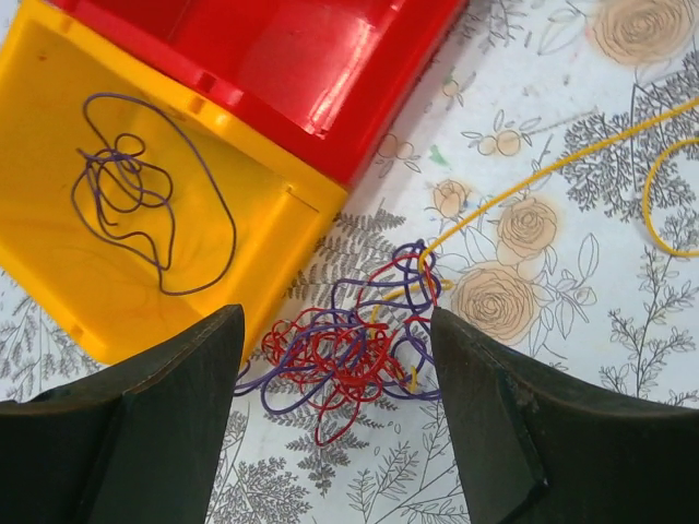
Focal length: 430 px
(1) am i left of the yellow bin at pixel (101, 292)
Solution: no
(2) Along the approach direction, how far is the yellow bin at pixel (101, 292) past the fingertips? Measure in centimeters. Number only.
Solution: 4.6
